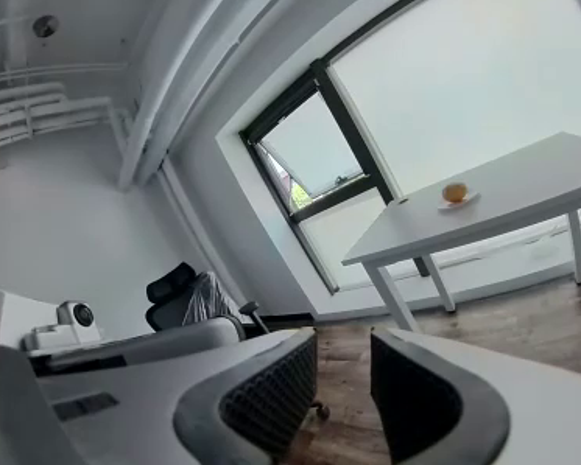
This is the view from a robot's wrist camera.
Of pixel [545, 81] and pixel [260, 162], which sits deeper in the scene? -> pixel [260, 162]
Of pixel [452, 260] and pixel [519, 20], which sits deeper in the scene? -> pixel [452, 260]
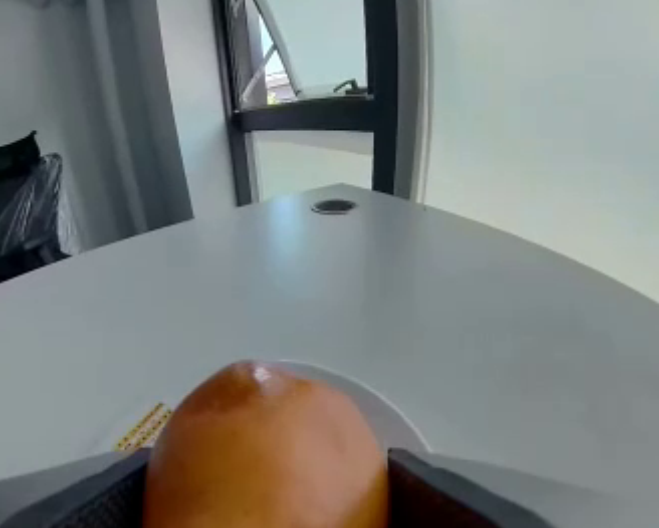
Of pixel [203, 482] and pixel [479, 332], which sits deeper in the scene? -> pixel [479, 332]
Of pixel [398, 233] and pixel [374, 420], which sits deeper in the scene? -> pixel [398, 233]
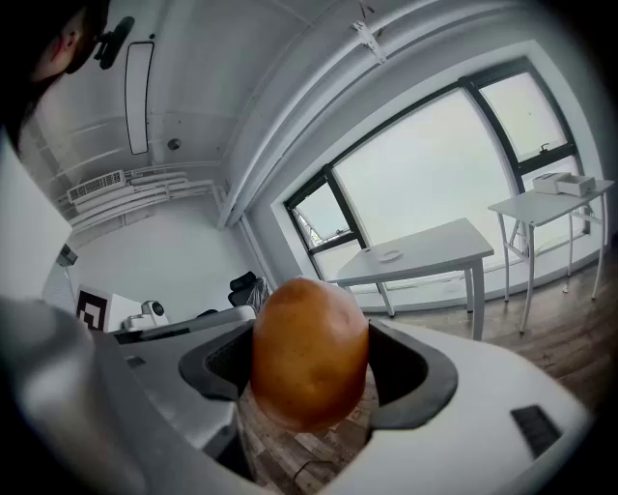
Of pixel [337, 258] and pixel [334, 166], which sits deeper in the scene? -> pixel [337, 258]
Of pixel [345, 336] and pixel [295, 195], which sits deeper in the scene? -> pixel [295, 195]
